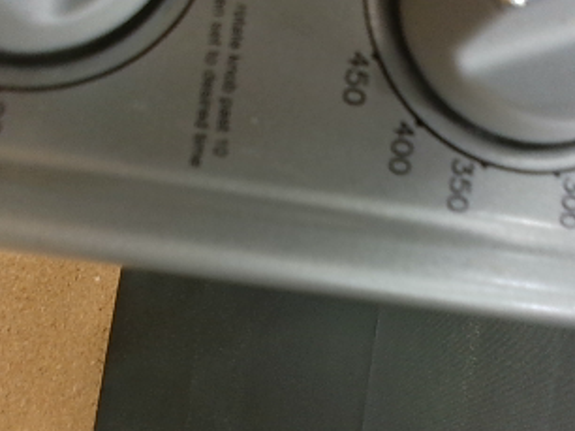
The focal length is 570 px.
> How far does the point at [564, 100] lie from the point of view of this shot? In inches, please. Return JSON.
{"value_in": 2.6}
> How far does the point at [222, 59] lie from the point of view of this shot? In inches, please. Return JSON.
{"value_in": 2.6}
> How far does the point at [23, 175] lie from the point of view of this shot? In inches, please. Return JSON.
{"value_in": 2.6}
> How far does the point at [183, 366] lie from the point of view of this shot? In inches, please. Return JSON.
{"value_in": 17.0}
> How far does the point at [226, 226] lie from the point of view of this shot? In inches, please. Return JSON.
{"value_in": 2.6}
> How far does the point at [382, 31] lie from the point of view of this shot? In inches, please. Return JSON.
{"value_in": 2.7}
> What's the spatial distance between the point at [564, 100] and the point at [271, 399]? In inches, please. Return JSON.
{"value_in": 15.2}
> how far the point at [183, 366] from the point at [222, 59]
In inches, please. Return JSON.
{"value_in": 15.5}
